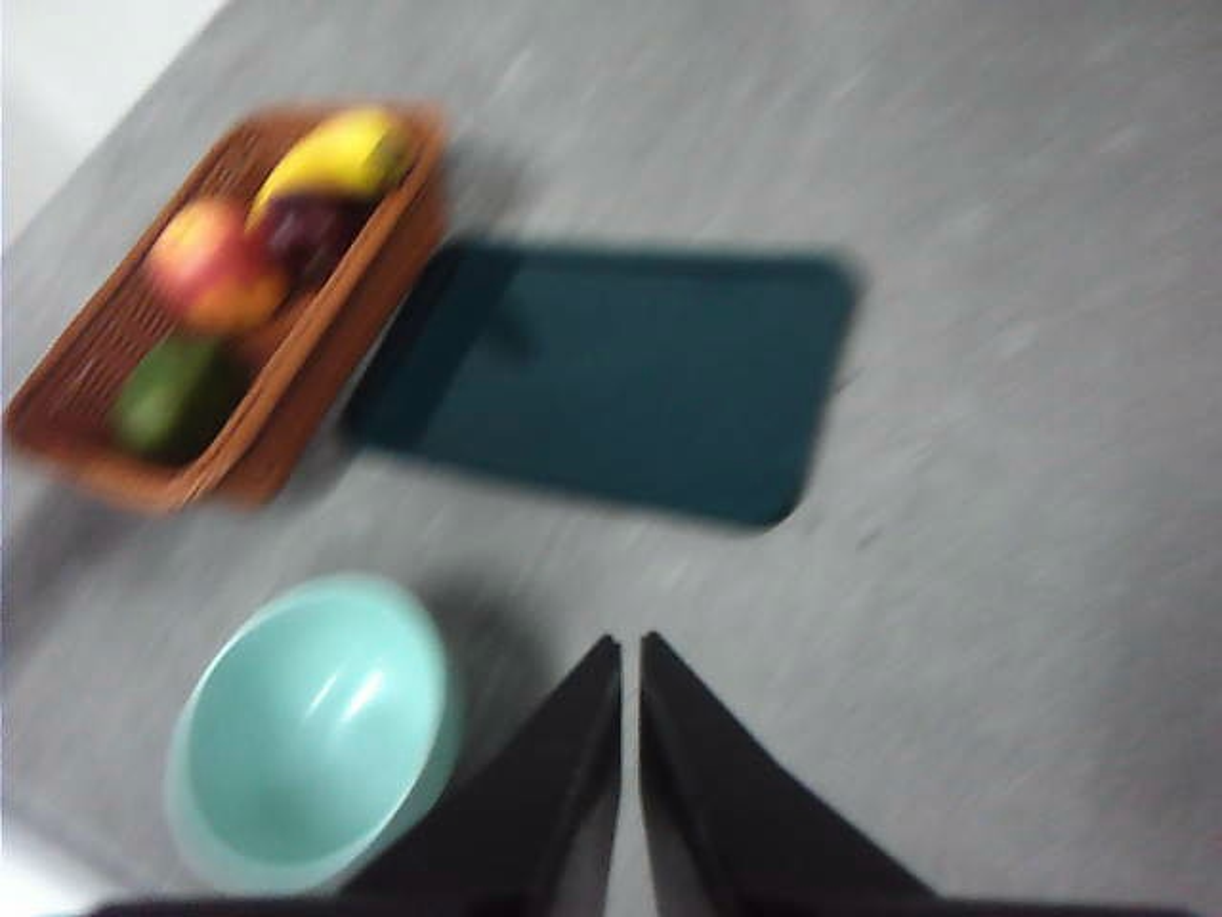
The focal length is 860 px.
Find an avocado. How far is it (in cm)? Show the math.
Location: (184, 390)
Opposite edges: (136, 454), (221, 341)
Span in pixels = sqrt((221 - 136)**2 + (454 - 341)**2) = 141 px
True span ~ 8.0 cm
Depth = focal length * true span / span in pixels = 860 * 8.0 / 141 = 48.8 cm
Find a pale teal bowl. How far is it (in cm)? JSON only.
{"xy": [316, 734], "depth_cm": 39.1}
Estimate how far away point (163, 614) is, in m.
0.471
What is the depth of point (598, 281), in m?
0.490
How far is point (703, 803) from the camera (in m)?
0.078
